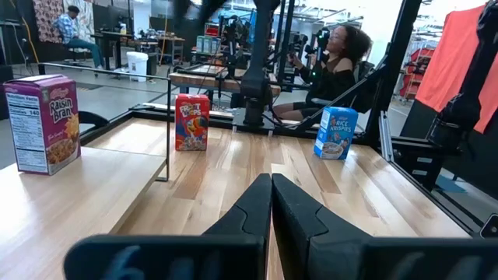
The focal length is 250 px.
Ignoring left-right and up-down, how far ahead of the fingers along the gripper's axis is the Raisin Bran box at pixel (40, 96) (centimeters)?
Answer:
21.2 cm.
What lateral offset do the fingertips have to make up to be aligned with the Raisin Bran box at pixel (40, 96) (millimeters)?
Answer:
Left: 271 mm.
